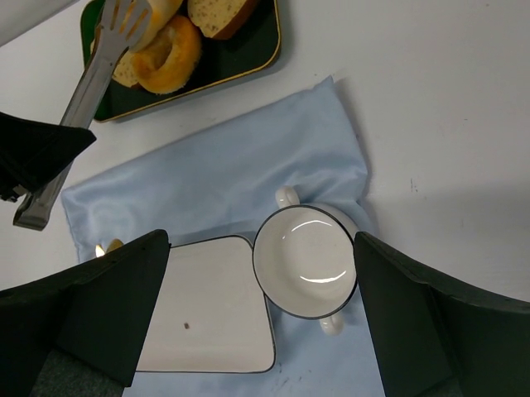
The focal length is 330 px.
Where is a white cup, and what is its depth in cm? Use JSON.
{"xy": [304, 265], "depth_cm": 34.4}
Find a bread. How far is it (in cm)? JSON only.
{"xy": [164, 65], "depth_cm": 38.2}
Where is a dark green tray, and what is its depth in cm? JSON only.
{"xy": [238, 57], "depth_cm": 38.4}
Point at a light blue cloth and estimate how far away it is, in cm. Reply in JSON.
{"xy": [204, 186], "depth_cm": 40.4}
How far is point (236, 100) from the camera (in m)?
0.391
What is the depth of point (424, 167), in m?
0.304
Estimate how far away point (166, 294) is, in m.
0.426
